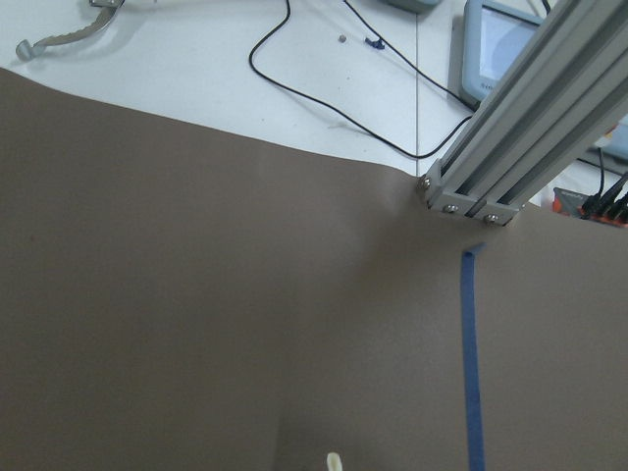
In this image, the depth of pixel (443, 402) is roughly 27.5 centimeters.
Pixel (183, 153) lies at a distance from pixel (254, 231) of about 7.8 centimeters.
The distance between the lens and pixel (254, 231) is 30.3 centimeters.
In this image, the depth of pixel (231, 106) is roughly 48.9 centimeters.
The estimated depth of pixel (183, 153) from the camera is 32.0 centimeters.
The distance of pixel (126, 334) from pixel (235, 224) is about 9.5 centimeters.
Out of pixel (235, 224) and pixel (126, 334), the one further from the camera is pixel (235, 224).
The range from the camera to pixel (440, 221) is 34.1 centimeters.
